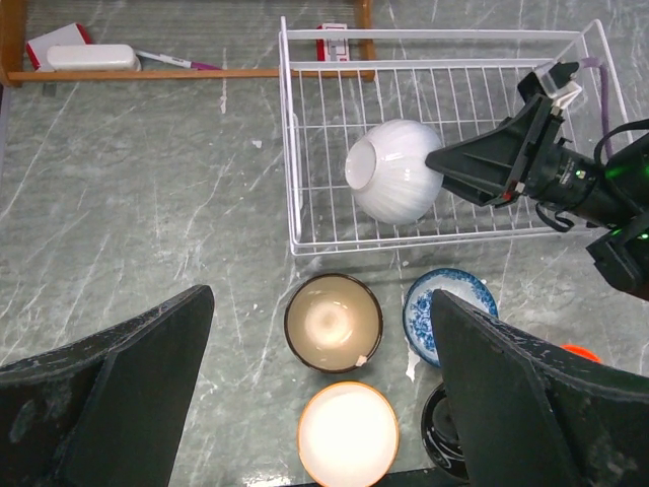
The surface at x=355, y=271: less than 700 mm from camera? Yes
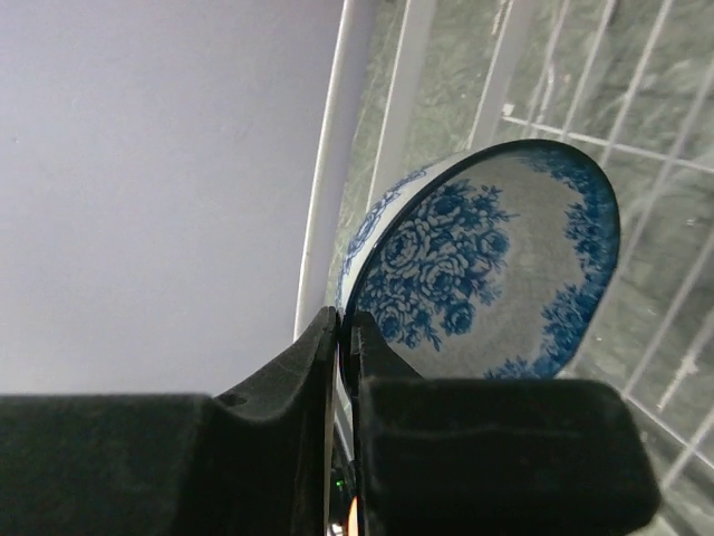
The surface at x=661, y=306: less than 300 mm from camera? Yes
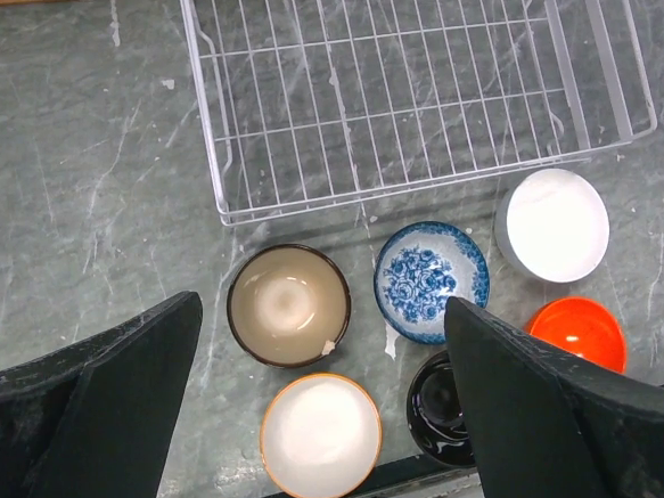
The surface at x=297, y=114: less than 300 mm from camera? No
